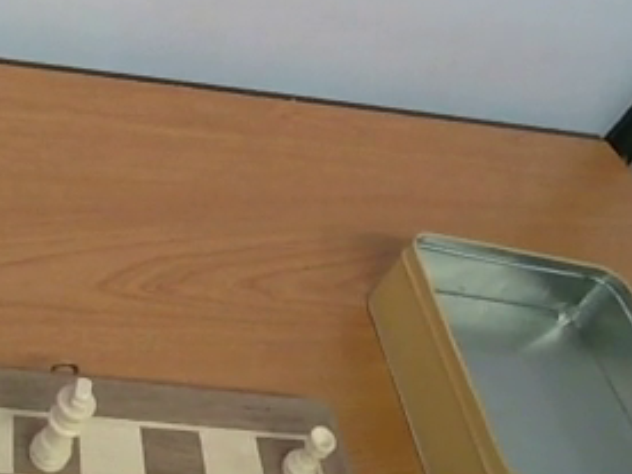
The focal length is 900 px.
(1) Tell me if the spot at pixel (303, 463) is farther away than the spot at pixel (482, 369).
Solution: No
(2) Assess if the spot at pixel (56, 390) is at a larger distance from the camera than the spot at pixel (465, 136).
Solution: No
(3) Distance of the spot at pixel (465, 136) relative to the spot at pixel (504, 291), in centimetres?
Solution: 21.8 cm
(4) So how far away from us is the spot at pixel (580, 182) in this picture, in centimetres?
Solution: 86.7 cm
